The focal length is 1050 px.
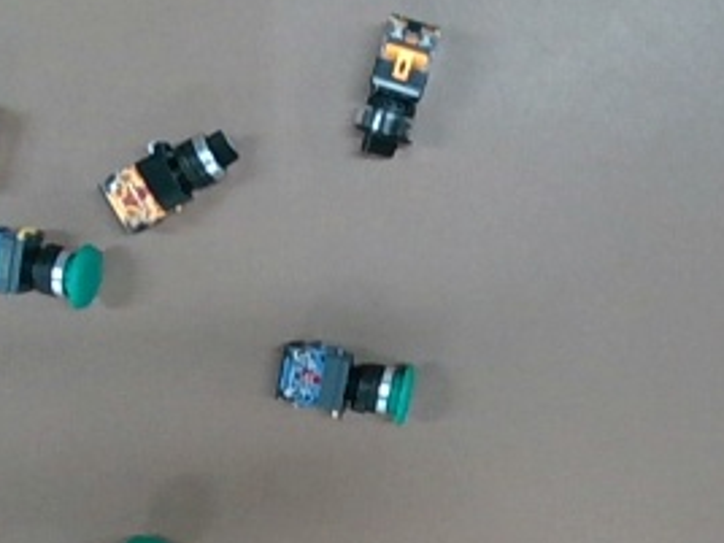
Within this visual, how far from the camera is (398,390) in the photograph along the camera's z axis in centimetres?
60.6

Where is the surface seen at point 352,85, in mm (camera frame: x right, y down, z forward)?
(-5, -107, 615)

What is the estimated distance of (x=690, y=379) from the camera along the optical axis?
62.1cm

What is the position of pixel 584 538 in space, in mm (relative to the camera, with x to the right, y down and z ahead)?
(139, 167, 636)

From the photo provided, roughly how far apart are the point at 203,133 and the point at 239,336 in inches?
4.78

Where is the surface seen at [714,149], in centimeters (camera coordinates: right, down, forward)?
(20.6, -7.0, 60.6)

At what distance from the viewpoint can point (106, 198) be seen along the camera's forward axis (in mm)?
632

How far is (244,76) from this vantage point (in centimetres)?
61.9

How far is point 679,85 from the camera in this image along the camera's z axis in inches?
23.73

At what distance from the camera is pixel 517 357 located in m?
0.627

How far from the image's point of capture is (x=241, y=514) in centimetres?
64.9

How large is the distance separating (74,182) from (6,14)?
0.333 ft

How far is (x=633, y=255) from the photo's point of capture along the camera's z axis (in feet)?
2.018

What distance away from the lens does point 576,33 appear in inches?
23.77

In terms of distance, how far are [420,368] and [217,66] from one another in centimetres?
21.3

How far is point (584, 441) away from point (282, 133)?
0.259 metres

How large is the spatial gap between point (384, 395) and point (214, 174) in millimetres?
159

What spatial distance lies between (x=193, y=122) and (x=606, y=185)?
24.4 centimetres

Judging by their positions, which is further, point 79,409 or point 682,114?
point 79,409
